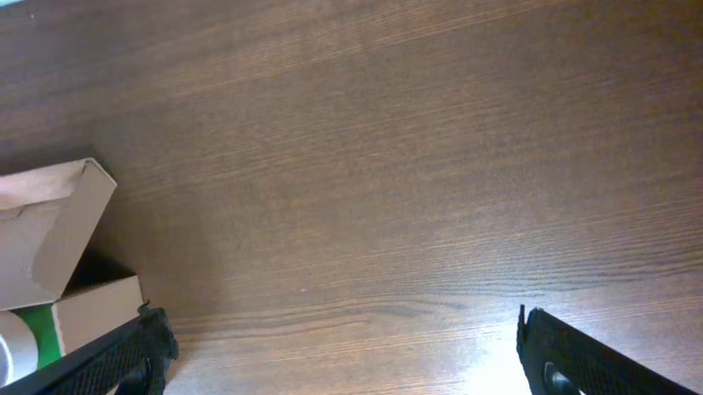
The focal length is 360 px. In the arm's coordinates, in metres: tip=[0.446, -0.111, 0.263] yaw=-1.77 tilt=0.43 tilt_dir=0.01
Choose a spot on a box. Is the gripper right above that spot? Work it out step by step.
Box: at (49, 224)
Going straight down, the gripper lands at: (374, 229)
Error right in the image ≈ -0.314 m
Error up in the image ≈ 0.004 m
Image right, in the arm's axes = (cos(yaw), sin(yaw)) = (cos(-1.77), sin(-1.77)) = (-0.198, -0.980)
Image up, in the arm's axes = (-sin(yaw), cos(yaw)) = (0.980, -0.198)
Move = error right × image right + error up × image up = -0.314 × (-0.198, -0.980) + 0.004 × (0.980, -0.198) = (0.066, 0.307) m
Target = tip + move = (0.446, -0.111) + (0.066, 0.307) = (0.512, 0.196) m
Distance to move = √(0.066² + 0.307²) = 0.314 m
Lined up (within 0.02 m)? 0.314 ≥ 0.02, so no
